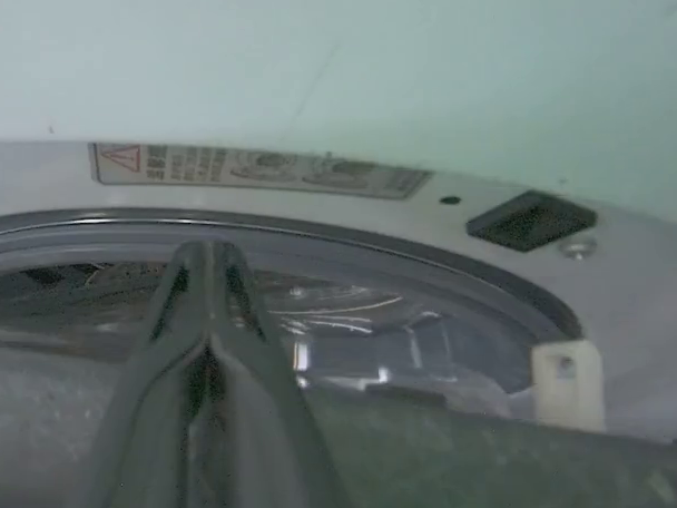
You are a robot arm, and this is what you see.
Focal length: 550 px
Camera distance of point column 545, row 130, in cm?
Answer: 9.6cm
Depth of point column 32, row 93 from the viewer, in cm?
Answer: 8.2cm
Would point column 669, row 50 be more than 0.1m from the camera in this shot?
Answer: No
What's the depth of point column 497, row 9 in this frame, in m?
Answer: 0.073m
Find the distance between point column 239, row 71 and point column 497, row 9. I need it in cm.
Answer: 3.5cm
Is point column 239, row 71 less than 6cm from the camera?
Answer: No
